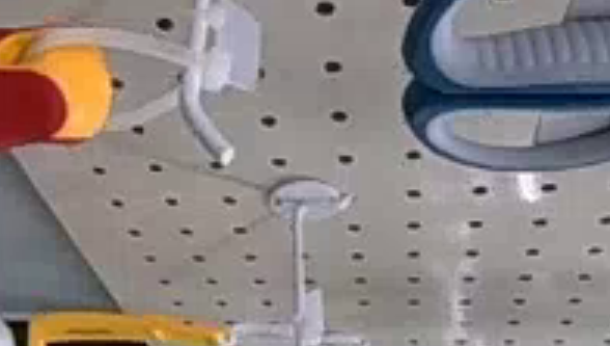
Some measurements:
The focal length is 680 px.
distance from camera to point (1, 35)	14.0 cm
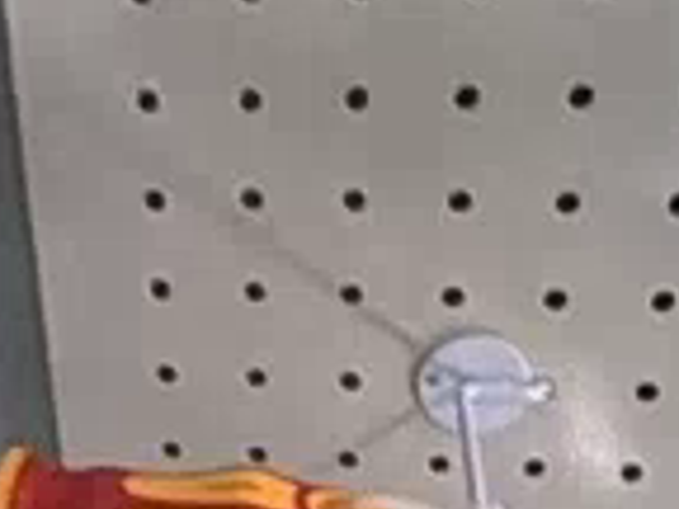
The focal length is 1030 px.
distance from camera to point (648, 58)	28.1 cm
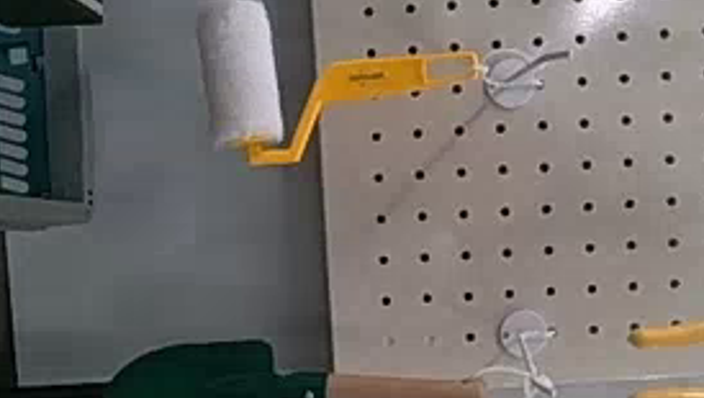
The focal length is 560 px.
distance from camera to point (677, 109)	37.9 cm
